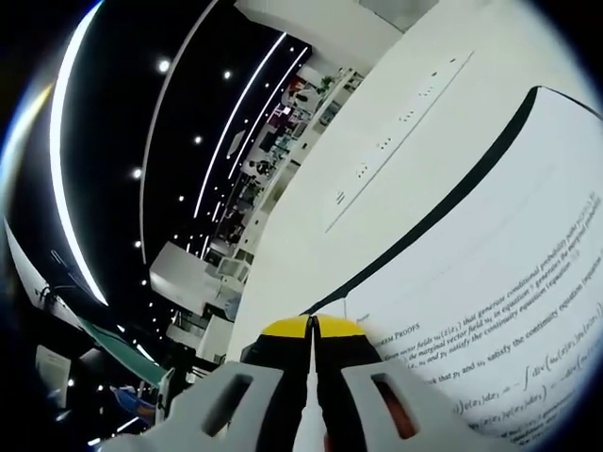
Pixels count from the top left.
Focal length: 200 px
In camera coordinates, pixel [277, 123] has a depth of one hundred seventy inches.
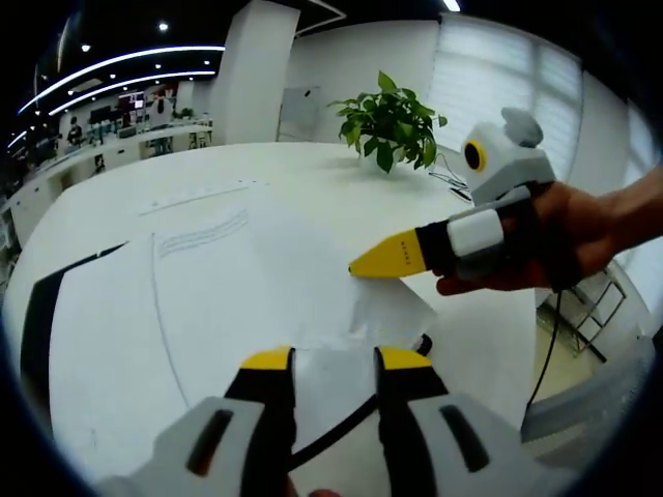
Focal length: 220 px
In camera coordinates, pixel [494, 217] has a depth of four inches.
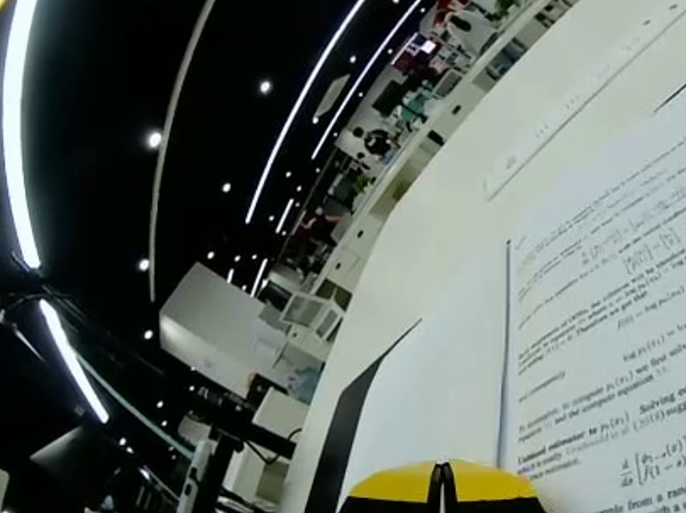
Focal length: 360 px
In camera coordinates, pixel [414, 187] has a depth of thirty-five inches.
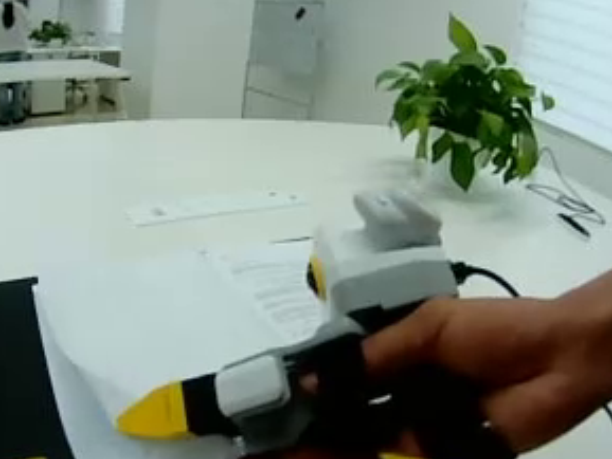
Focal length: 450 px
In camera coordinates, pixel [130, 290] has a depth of sixteen inches.
